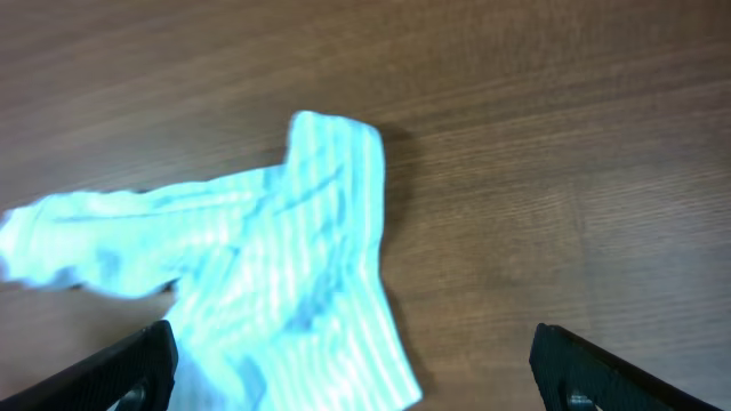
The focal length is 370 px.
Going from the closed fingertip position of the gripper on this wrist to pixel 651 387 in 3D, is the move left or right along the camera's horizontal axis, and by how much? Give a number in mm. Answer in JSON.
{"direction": "right", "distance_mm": 49}

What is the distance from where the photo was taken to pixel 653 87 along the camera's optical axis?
214mm

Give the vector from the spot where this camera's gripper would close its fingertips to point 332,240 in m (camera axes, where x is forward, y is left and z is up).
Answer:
(0.136, 0.018, 0.013)

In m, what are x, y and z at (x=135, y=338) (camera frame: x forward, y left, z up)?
(0.079, 0.049, -0.029)

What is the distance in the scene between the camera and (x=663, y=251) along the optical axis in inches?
8.11

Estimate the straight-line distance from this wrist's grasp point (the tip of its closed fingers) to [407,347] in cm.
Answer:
14.3

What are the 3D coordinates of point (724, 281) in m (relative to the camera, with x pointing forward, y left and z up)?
(0.200, -0.197, -0.042)

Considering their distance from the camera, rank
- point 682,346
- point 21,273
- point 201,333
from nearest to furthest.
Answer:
point 682,346 < point 201,333 < point 21,273

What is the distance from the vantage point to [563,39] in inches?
8.85

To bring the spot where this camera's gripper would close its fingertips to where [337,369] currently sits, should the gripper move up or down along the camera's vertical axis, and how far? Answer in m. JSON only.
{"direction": "down", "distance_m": 0.068}

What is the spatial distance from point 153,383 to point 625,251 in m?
0.235

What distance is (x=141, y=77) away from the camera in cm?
27.2

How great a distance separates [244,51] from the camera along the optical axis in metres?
0.260

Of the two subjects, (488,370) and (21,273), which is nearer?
(488,370)

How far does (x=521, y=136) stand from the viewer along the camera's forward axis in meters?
0.224

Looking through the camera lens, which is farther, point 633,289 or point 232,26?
point 232,26

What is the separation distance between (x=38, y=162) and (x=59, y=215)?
0.046 metres

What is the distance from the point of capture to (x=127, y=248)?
0.262 m

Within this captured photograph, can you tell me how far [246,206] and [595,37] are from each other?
24.4 cm

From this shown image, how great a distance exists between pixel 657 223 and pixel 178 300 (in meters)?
0.300

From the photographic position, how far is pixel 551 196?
21.8 centimetres

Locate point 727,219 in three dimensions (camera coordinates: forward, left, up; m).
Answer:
(0.202, -0.201, -0.008)

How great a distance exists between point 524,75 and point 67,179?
330mm

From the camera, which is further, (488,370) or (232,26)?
(232,26)

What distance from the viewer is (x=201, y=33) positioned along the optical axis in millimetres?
267

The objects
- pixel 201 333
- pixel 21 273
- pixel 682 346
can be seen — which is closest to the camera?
pixel 682 346

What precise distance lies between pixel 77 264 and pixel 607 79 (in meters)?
0.376
